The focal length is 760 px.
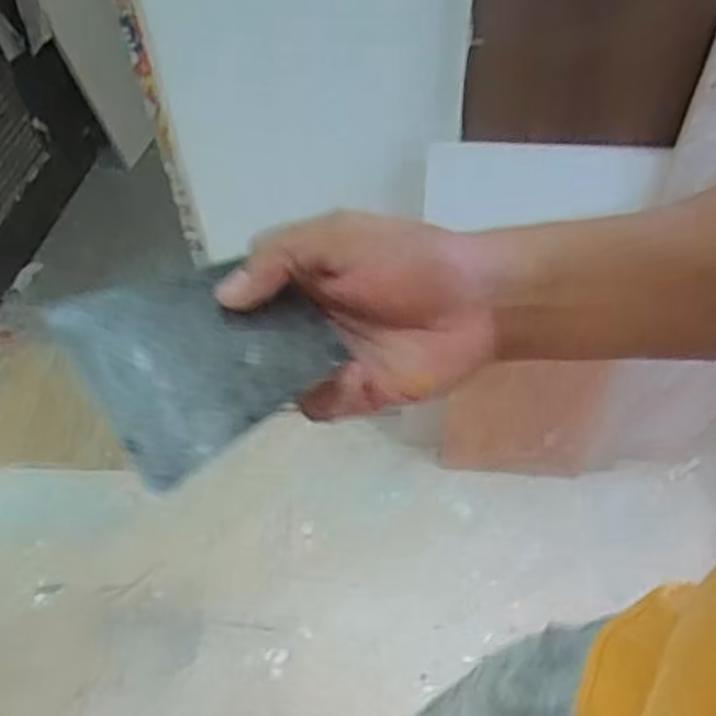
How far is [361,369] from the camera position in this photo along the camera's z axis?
316 mm

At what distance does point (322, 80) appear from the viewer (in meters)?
1.007

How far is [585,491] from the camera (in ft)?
5.058

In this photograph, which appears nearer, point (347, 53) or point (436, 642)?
point (347, 53)

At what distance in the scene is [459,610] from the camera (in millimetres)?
1429

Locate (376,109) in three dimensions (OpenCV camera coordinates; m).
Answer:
(0.025, -0.346, 1.057)

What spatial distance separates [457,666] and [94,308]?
1218 millimetres

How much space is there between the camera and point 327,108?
3.474 feet

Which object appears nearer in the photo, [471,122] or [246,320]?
[246,320]

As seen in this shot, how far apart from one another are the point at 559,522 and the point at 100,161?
173.5cm

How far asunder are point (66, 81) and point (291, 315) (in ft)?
7.030

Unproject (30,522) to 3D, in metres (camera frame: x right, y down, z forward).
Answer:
(-0.682, 0.341, 1.579)

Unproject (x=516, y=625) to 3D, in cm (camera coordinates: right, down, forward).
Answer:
(29.0, 48.9, 139.0)

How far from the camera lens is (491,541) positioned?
1507mm

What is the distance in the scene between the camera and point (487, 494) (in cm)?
155.5

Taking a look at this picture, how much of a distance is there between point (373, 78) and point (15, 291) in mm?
1348

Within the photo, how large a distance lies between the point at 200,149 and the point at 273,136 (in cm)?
14.3

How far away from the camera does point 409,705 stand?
1.331 m

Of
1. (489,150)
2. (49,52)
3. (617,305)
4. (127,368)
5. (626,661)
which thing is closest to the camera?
(127,368)

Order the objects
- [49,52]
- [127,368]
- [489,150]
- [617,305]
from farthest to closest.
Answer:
1. [49,52]
2. [489,150]
3. [617,305]
4. [127,368]

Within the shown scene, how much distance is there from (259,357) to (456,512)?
1296mm

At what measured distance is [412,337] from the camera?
34.6 cm
